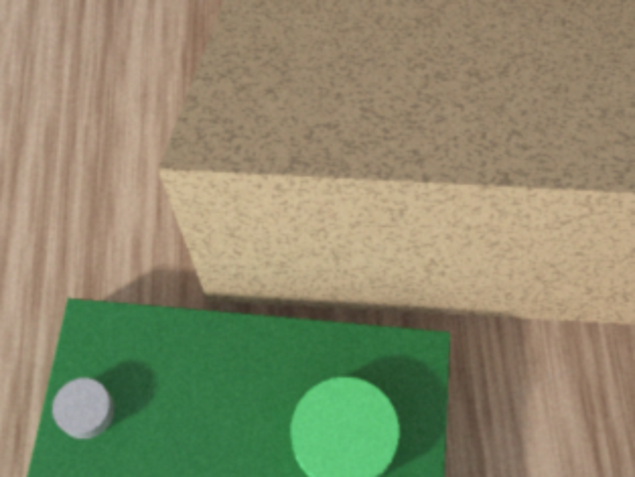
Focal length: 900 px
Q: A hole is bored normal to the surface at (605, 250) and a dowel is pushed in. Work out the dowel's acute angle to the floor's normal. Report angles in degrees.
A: 90
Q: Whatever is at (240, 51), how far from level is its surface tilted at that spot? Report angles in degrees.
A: 30
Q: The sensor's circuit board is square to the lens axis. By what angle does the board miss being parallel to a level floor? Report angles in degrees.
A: 23
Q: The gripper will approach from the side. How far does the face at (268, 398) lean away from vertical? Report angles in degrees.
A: 90
